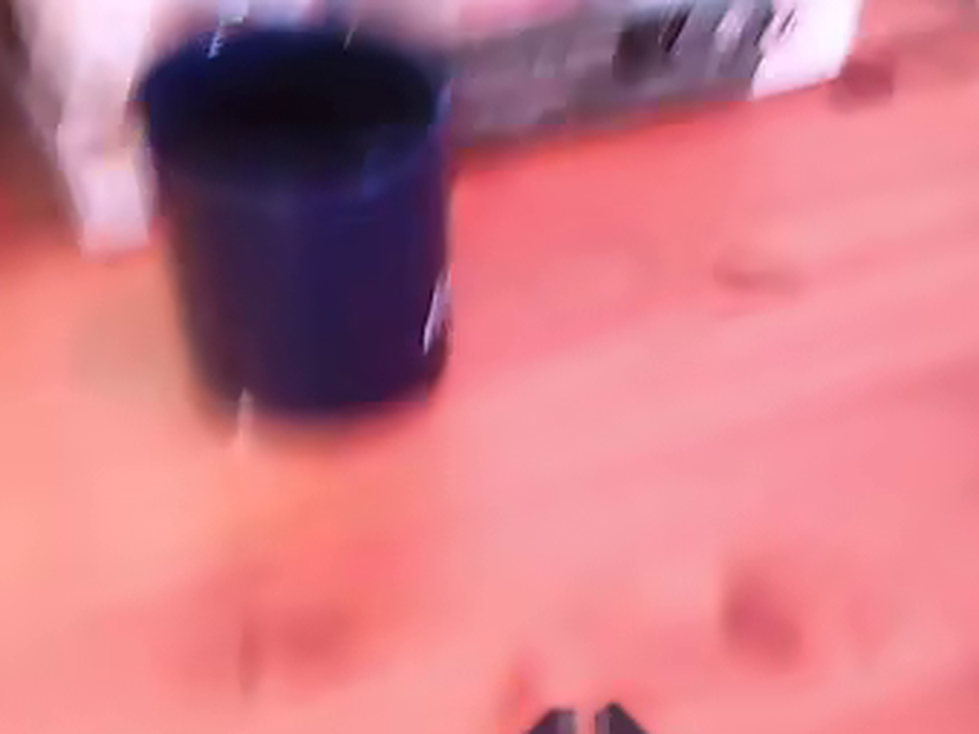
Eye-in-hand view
> how wide the dark navy mug is?
1) 11.9 centimetres
2) 2.6 centimetres
3) 4.3 centimetres
4) 7.1 centimetres
4) 7.1 centimetres
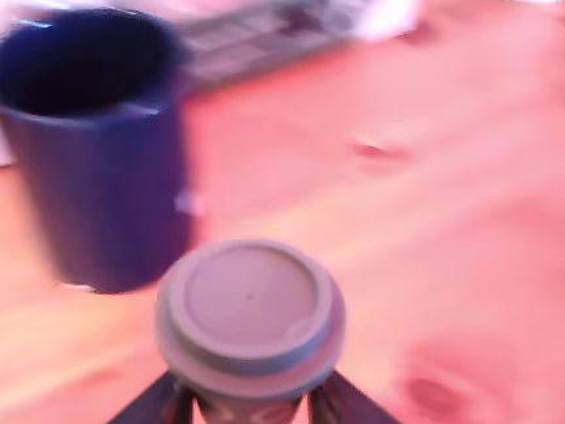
> how wide the coffee cup near (250, 314) is?
1) 6.5 centimetres
2) 3.4 centimetres
2) 3.4 centimetres
